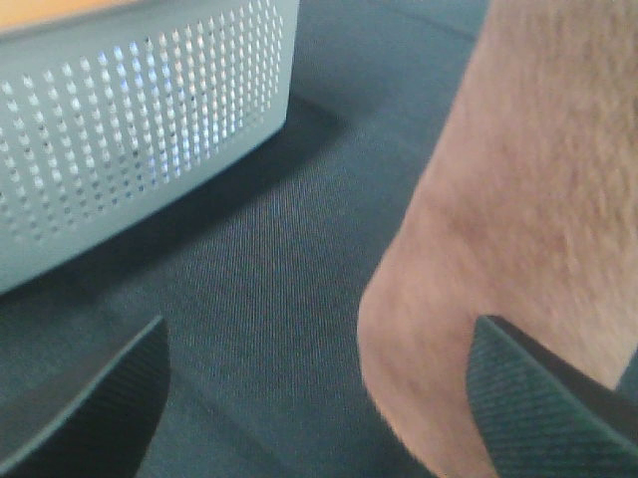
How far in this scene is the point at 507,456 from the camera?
99 millimetres

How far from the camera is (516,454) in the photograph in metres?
0.096

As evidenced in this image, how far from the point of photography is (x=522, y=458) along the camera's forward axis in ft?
0.308

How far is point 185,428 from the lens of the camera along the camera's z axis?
236 millimetres

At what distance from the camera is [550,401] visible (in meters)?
0.087

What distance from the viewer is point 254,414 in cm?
24.2

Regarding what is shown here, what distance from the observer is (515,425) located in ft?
0.318
